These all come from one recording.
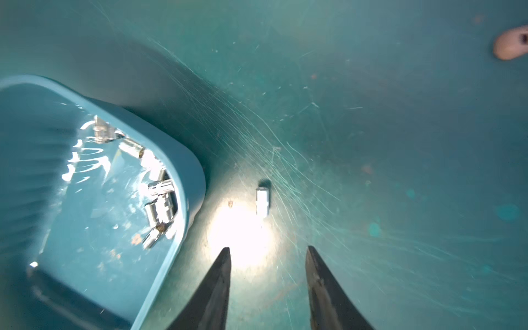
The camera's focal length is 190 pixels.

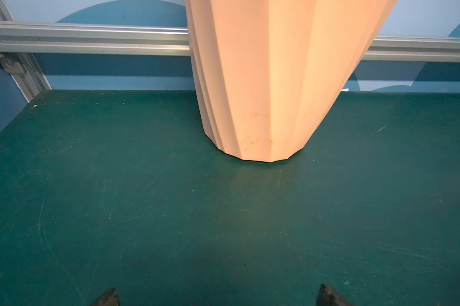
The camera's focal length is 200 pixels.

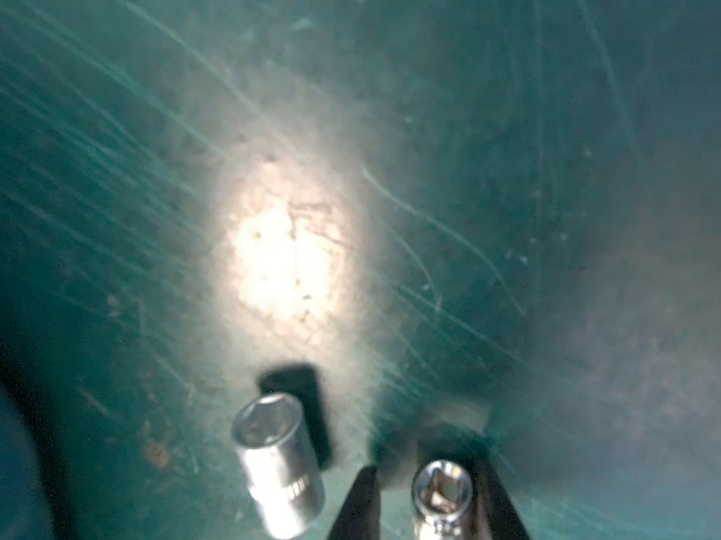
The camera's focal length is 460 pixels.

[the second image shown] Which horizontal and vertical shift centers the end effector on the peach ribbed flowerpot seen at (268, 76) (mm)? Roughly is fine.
40 millimeters right and 78 millimeters up.
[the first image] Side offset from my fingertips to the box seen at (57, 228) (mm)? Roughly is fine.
223 millimeters left.
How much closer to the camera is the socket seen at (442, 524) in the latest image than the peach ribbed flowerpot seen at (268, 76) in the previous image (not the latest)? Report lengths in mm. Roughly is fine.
73 millimeters.
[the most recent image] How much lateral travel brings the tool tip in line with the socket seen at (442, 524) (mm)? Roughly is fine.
4 millimeters right.
